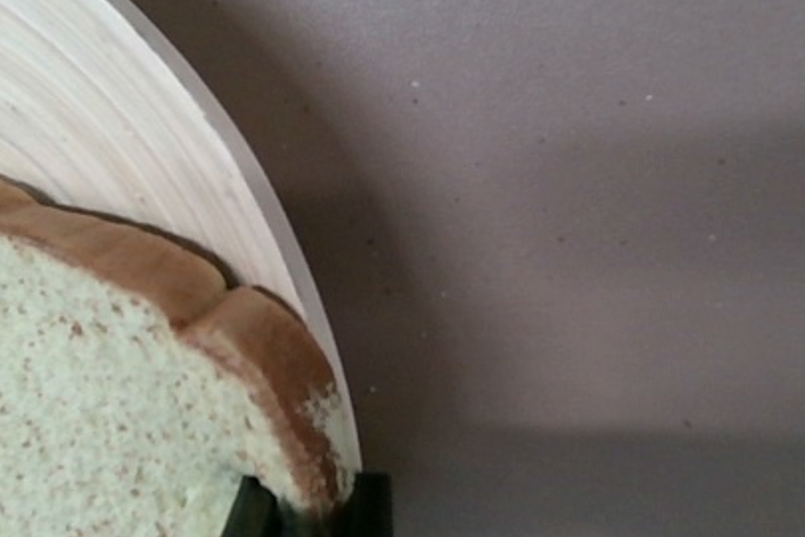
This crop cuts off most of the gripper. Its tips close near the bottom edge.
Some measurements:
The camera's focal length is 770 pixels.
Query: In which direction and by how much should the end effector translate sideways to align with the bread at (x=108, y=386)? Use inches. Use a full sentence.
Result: The side offset from the fingertips to the bread at (x=108, y=386) works out to 1.7 inches to the left.
